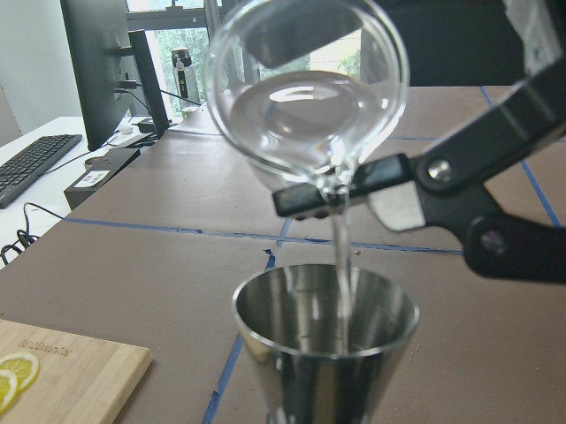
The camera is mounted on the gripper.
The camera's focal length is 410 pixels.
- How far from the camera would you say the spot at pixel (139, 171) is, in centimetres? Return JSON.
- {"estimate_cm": 87.3}
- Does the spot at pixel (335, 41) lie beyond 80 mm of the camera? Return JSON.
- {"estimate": true}
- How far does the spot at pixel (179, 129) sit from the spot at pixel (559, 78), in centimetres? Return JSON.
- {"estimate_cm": 103.6}
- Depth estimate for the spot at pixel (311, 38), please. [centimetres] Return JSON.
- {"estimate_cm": 15.2}
